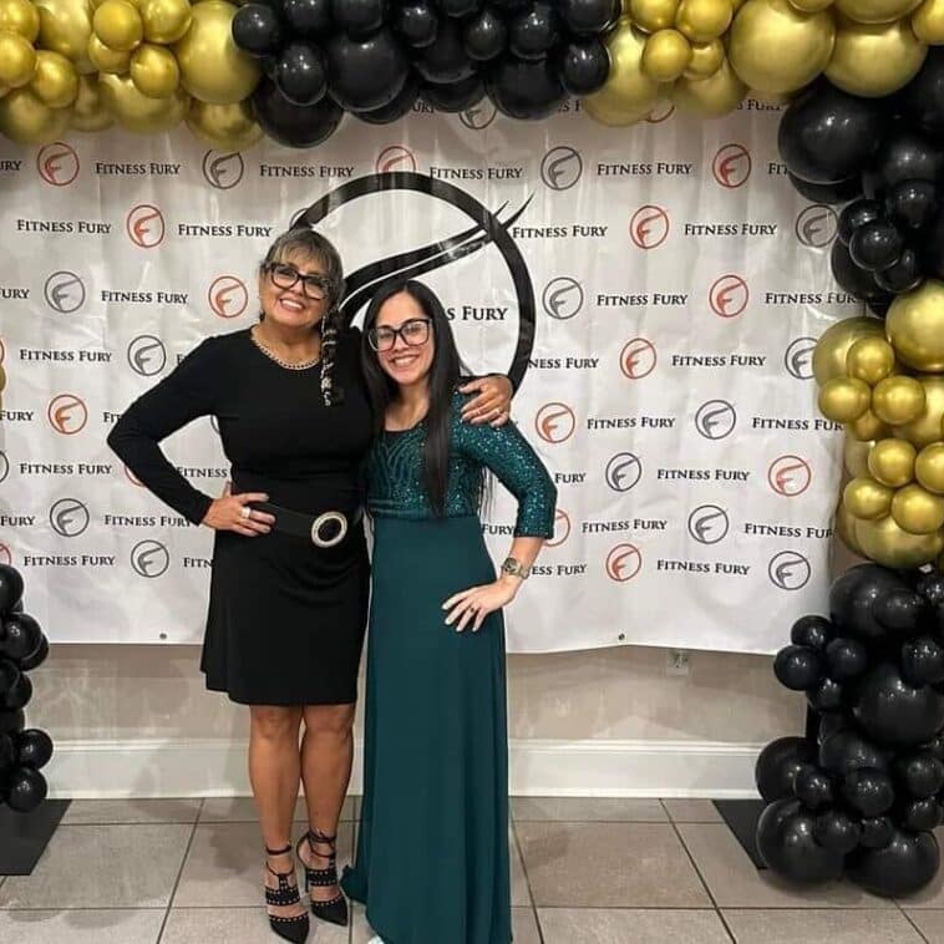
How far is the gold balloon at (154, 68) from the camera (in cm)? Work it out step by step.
Opposite edges: (153, 45), (154, 98)
True size: about 11.6 cm
Apparent size = sqrt((154 - 153)^2 + (98 - 45)^2) = 53 px
Focal length: about 1040 px
Depth = focal length * true size / apparent size = 1040 * 11.6 / 53 = 227.6 cm
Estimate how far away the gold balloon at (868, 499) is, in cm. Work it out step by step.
Opposite edges: (842, 496), (893, 496)
True size: about 11.8 cm
Apparent size = 893 - 842 = 51 px
Depth = focal length * true size / apparent size = 1040 * 11.8 / 51 = 240.6 cm
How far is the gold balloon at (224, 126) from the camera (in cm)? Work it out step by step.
Opposite edges: (188, 126), (259, 127)
True size: about 16.7 cm
Apparent size = sqrt((259 - 188)^2 + (127 - 126)^2) = 71 px
Depth = focal length * true size / apparent size = 1040 * 16.7 / 71 = 244.6 cm
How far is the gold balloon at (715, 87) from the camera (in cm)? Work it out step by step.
Opposite edges: (679, 107), (737, 78)
True size: about 14.6 cm
Apparent size = sqrt((737 - 679)^2 + (107 - 78)^2) = 65 px
Depth = focal length * true size / apparent size = 1040 * 14.6 / 65 = 233.6 cm
